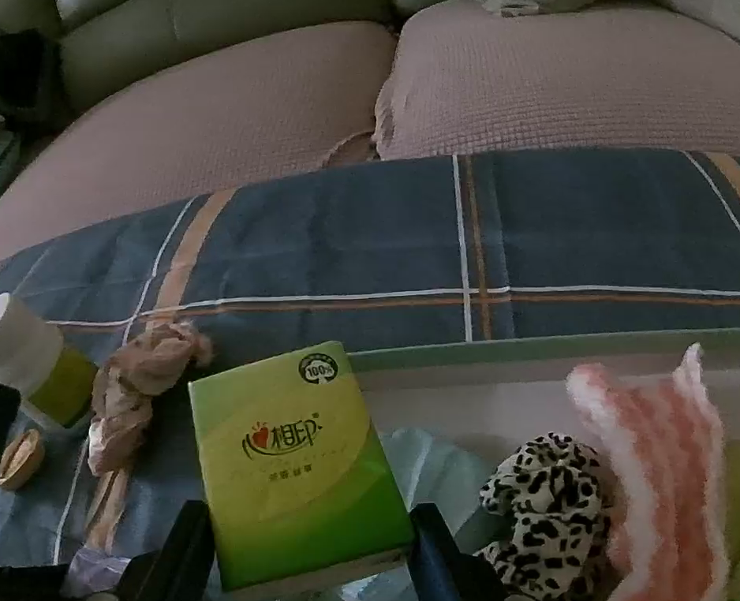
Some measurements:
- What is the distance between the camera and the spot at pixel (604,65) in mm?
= 436
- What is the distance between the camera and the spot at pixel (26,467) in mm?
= 243
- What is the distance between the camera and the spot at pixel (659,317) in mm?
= 229
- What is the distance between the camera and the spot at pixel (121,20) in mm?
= 834
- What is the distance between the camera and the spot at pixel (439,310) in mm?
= 264
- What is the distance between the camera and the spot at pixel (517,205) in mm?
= 311
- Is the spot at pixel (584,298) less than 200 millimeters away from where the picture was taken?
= no
